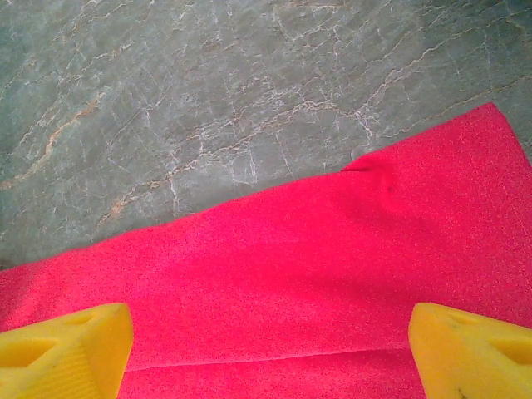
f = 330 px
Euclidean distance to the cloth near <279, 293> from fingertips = 0.101 meters
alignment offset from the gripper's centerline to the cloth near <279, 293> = right 0.006 meters, down 0.062 meters
